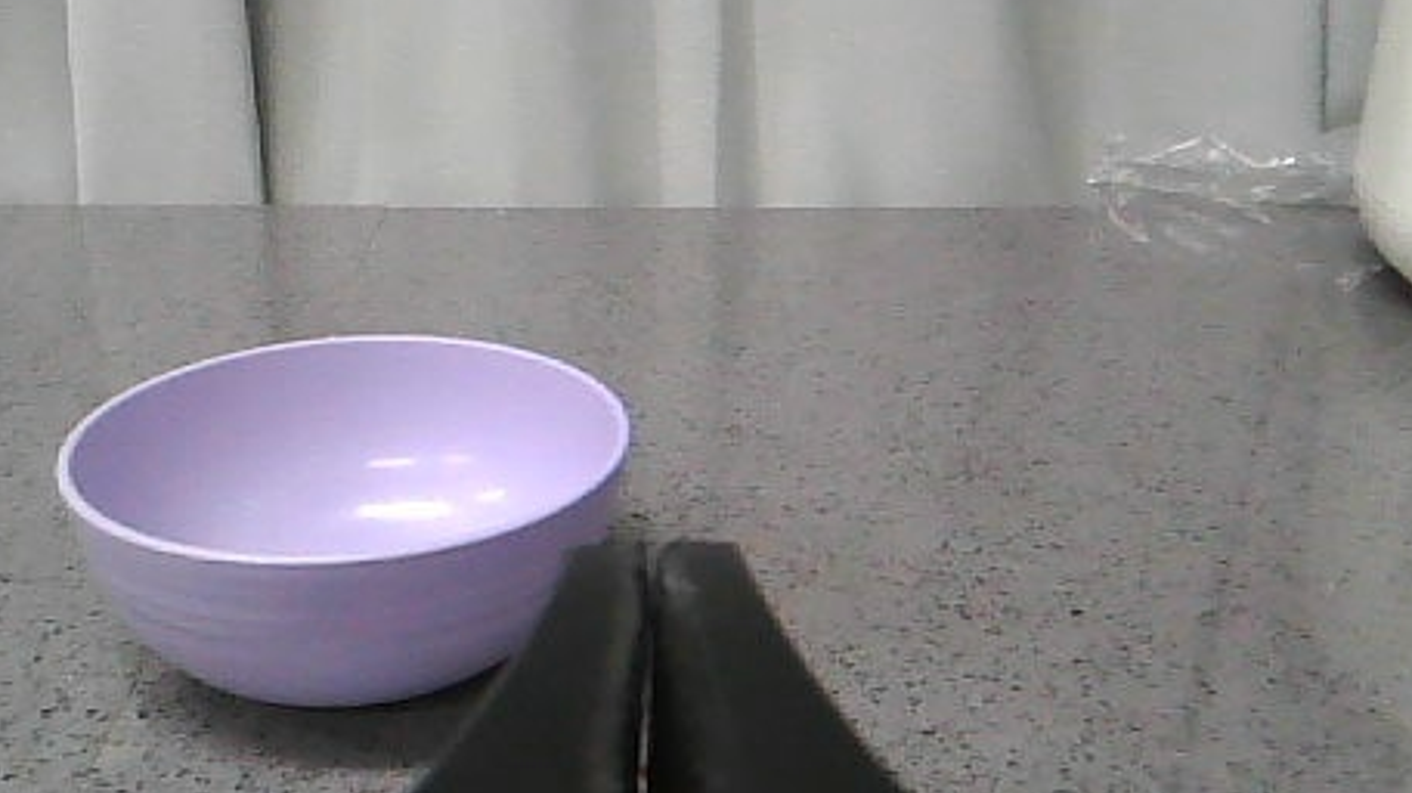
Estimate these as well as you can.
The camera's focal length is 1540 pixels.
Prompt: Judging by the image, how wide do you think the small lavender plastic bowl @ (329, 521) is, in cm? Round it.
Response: about 11 centimetres

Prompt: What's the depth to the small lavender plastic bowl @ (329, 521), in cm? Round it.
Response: about 41 centimetres

